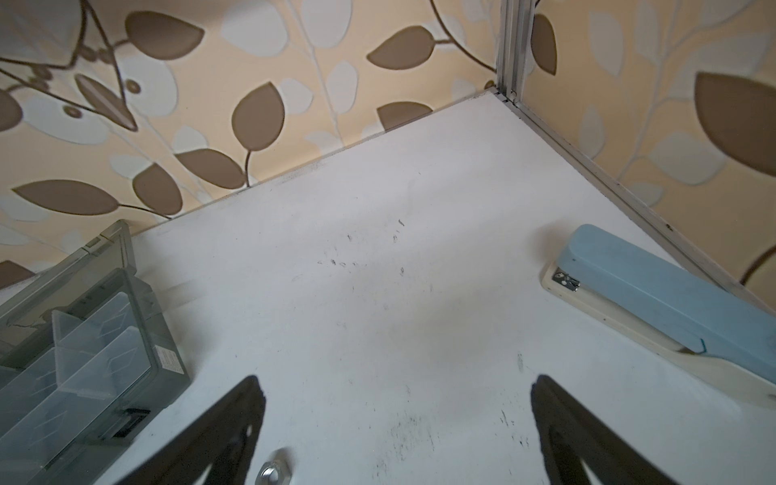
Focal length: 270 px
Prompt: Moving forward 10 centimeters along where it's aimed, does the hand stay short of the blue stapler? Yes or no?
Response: no

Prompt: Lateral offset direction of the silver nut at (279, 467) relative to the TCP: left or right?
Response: left

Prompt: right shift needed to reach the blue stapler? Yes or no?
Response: yes

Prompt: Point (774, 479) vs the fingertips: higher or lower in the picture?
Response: lower

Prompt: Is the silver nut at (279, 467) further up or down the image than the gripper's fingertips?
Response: down

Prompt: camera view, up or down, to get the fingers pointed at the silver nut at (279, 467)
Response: down

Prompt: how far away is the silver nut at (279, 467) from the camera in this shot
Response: around 23.0 centimeters

